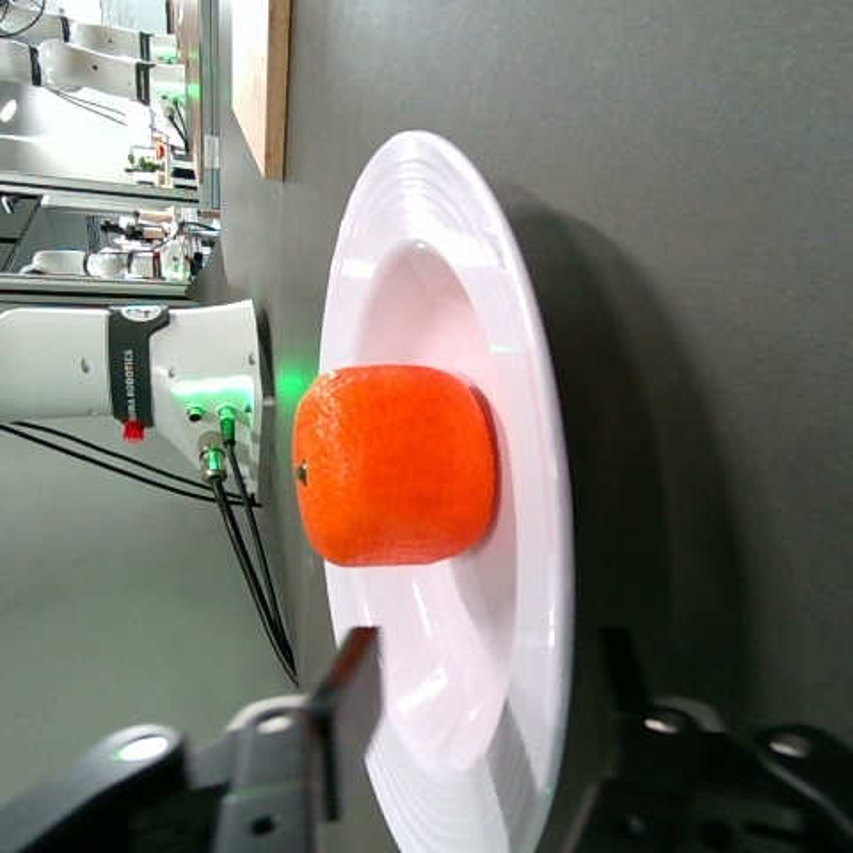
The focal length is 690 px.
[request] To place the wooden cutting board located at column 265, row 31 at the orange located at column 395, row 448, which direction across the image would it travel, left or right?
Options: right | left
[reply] right
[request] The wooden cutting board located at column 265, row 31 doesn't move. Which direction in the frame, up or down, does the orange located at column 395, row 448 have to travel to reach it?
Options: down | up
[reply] up
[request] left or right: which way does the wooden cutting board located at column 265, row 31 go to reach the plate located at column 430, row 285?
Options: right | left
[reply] right
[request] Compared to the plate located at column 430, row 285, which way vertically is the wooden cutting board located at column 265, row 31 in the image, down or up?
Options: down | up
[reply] up
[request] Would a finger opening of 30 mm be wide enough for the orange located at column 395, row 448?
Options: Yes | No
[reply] No
